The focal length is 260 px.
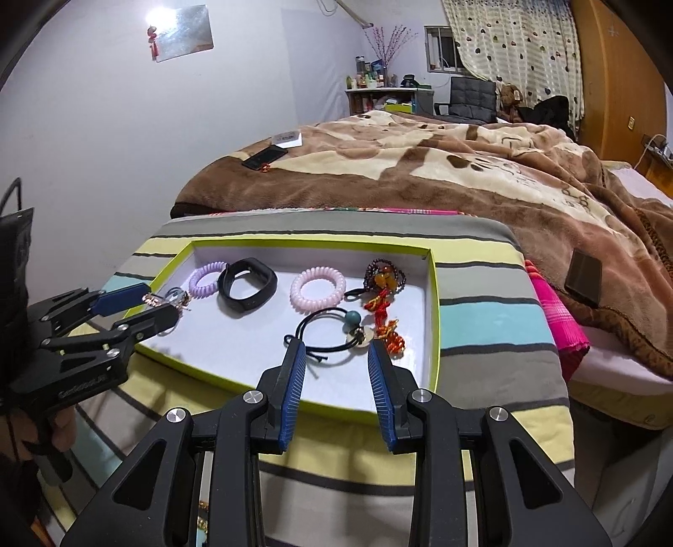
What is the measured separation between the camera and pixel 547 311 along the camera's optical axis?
260 millimetres

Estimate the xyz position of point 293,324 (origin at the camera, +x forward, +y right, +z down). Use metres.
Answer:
(0.213, -0.034, 0.035)

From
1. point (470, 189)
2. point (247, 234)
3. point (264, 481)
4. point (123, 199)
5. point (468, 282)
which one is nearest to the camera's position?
point (264, 481)

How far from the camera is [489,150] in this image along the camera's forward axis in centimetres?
75.0

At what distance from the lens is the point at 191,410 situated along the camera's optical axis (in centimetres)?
15.7

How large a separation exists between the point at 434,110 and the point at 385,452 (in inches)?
103.06

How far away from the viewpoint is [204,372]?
15.0 centimetres

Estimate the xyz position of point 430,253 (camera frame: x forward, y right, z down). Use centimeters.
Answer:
(21.3, 8.3, -2.5)

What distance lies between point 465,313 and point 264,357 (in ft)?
0.552

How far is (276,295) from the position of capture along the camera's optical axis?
241 millimetres

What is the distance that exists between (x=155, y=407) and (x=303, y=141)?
3.138 feet

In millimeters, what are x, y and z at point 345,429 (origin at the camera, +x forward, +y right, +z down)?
(143, 7, 92)

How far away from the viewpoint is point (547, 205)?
431 millimetres

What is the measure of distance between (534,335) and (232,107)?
1.844m

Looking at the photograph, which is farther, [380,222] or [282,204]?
[282,204]

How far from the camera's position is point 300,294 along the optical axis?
229 millimetres

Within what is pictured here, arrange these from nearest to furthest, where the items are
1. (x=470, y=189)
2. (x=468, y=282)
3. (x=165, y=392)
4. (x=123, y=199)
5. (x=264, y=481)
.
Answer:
(x=264, y=481) < (x=165, y=392) < (x=468, y=282) < (x=470, y=189) < (x=123, y=199)

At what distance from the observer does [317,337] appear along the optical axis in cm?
20.0

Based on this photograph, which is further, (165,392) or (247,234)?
(247,234)

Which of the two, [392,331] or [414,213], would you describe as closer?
[392,331]

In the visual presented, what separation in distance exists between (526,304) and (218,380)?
0.261 m

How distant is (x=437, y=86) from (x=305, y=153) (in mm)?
2047

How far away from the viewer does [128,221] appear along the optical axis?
1091 millimetres
